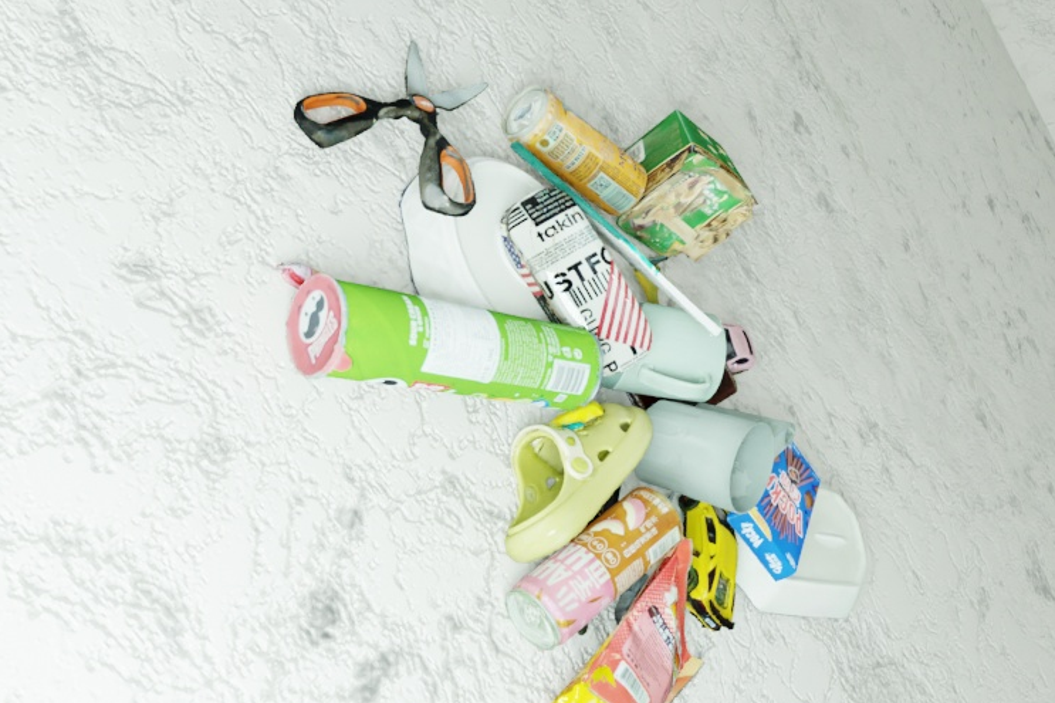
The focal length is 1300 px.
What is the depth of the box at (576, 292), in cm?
107.9
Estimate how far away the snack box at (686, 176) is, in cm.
133.5
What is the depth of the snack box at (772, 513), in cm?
126.7
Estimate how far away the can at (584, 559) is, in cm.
100.3
